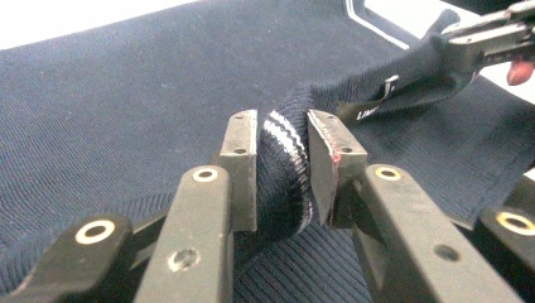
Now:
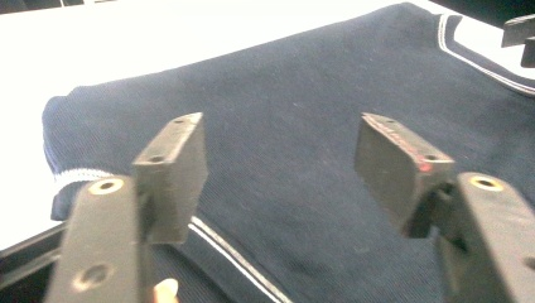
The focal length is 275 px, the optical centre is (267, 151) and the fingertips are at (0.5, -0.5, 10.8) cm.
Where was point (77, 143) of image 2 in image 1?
out of view
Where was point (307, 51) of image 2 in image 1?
[188, 23]
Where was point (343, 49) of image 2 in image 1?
[236, 21]
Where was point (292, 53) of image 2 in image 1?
[168, 27]
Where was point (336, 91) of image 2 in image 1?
[217, 68]
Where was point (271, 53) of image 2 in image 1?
[141, 28]
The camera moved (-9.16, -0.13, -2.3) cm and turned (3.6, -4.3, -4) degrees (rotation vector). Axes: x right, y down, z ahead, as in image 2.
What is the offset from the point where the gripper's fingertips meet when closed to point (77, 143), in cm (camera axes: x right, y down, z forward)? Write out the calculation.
Same point in image 1: out of view, so can't triangulate
Estimated depth ≈ 18.0 cm
Right of the camera ≈ -12.6 cm
Down from the camera ≈ -0.6 cm
From the fingertips = (right, down, depth) − fingertips = (-12.6, -0.6, 18.0) − (0.5, -0.5, 10.8) = (-13.1, -0.1, 7.2) cm
Would the fingertips close on that exact spot? no
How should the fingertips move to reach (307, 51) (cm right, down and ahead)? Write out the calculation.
Same point in image 1: (188, 23)
Lens distortion: small
Corrected for the turn = (188, 23) rotated by (-3.6, 4.3, 4) degrees = (220, 41)
Parallax in x = 220 − 307 = -87 px
Pixels from centre = 220 − 267 = -47 px
Depth = (focal length × move right − pixels from centre × move ahead) ÷ parallax = (275 × (-9.16) − (-47) × (-2.3)) ÷ (-87) = (-2519 − 108.1) ÷ (-87) = -2627.1 ÷ (-87) = 30.2 cm
Right of the camera = (x − centre x) × depth ÷ focal length = (307 − 267) × 30.2 ÷ 275 = 4.4 cm
Down from the camera = (y − centre y) × depth ÷ focal length = (51 − 151) × 30.2 ÷ 275 = -11.0 cm
From the fingertips = (right, down, depth) − fingertips = (4.4, -11.0, 30.2) − (0.5, -0.5, 10.8) = (3.9, -10.5, 19.4) cm
Would the fingertips close on that exact spot? no
